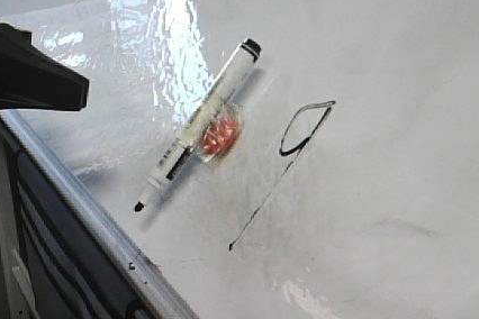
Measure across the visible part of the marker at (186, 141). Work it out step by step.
True size ≈ 14.3 cm
Opposite edges: (139, 212), (254, 43)
Size in pixels = √((254 − 139)² + (212 − 43)²) = 204 px
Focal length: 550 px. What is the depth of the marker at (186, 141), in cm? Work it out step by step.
Depth = focal length × true size / size in pixels = 550 × 14.3 / 204 = 38.6 cm
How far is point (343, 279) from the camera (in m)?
0.276
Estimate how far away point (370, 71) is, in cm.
32.2
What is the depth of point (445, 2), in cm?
30.7
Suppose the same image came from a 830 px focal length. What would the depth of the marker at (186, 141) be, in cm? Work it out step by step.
Depth = focal length × true size / size in pixels = 830 × 14.3 / 204 = 58.2 cm
